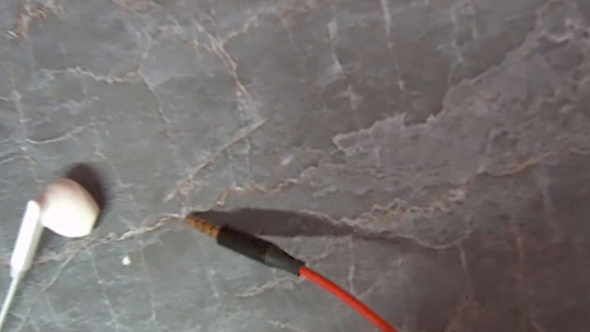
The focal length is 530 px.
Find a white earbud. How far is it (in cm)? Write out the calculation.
Pixel: (64, 210)
Edge pixels: (15, 242), (90, 194)
Span in pixels = √((90 − 15)² + (242 − 194)²) = 89 px
Actual span ≈ 2.4 cm
Distance from the camera = focal length × actual span / span in pixels = 530 × 2.4 / 89 = 14.3 cm
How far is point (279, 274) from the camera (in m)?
0.152
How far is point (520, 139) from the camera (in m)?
0.142
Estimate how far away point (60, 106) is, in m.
0.161
